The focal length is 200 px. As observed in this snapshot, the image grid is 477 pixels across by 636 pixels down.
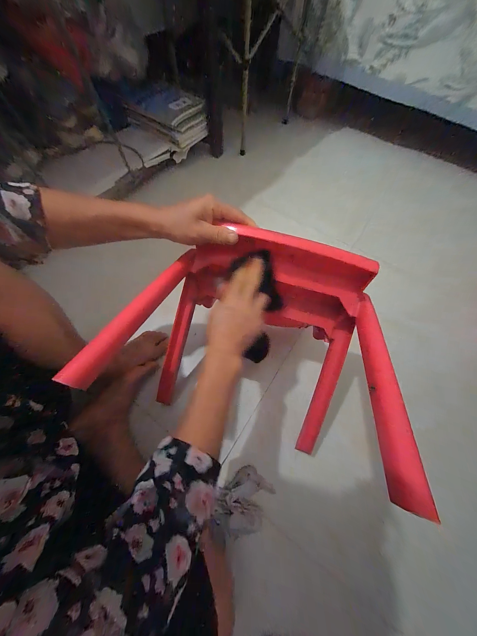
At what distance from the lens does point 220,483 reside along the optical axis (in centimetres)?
42.2

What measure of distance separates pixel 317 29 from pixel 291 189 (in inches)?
22.02

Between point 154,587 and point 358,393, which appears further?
point 358,393

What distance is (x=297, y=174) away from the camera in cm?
105.2

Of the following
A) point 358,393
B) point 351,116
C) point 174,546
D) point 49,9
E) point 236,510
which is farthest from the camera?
point 351,116

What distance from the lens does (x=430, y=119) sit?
2.625 feet

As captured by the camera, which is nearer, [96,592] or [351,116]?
[96,592]

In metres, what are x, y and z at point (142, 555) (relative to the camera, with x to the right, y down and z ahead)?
(-0.080, 0.196, 0.167)

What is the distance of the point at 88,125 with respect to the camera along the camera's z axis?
764 millimetres

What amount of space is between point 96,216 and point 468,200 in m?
1.387

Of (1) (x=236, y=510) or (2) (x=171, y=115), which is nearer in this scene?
(1) (x=236, y=510)

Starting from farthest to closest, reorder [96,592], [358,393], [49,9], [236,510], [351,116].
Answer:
[351,116], [49,9], [358,393], [236,510], [96,592]

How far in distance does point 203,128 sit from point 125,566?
3.816ft

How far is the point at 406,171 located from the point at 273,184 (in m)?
0.628

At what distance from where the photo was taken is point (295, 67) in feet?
3.126

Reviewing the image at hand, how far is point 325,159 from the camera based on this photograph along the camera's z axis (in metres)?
1.008

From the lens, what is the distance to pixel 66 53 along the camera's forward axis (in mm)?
672

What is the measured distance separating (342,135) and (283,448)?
1.373 meters

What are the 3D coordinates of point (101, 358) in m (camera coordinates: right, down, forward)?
(-0.141, 0.042, 0.208)

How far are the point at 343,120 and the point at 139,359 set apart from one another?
1.421 m

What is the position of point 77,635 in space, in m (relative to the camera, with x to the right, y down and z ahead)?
(-0.102, 0.200, 0.127)

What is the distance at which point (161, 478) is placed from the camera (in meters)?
0.204

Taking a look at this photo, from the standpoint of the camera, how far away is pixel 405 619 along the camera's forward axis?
1.171 ft
